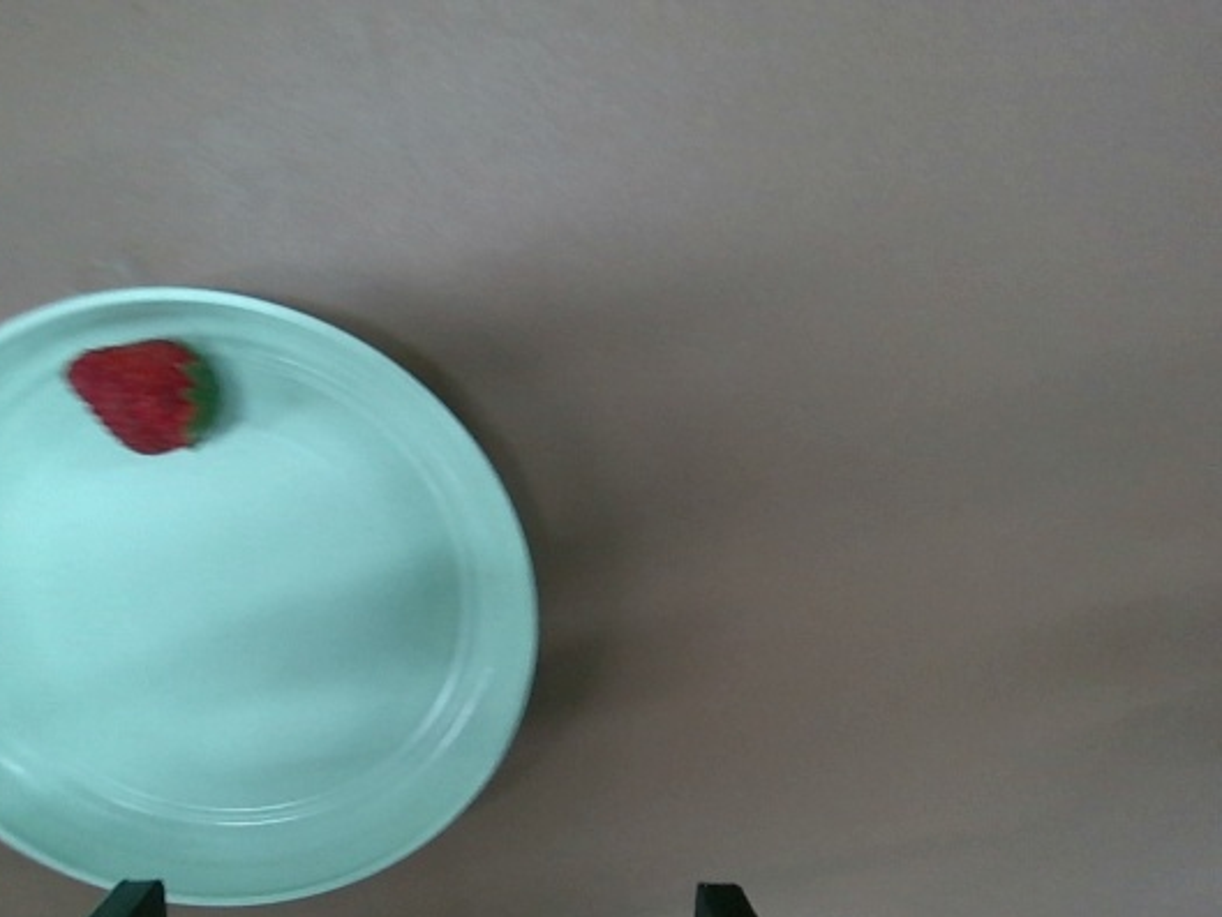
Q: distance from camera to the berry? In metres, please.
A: Approximately 0.237 meters
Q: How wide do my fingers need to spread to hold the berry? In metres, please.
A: Approximately 0.033 meters
